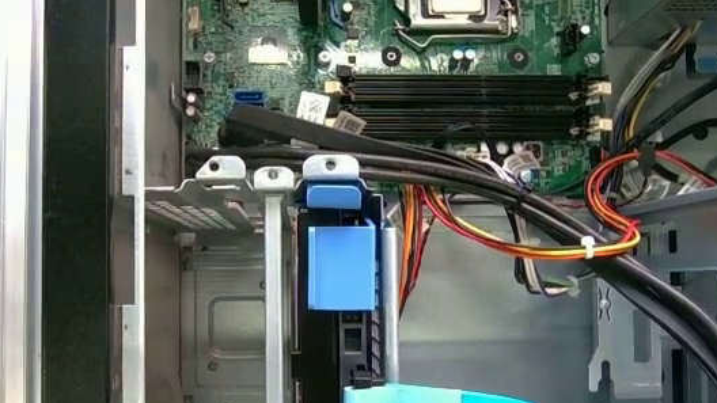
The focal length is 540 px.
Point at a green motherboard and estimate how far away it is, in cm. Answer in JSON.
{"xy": [247, 42], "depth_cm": 30.9}
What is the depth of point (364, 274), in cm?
16.6
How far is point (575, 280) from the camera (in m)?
0.29
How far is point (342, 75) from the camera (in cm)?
29.3
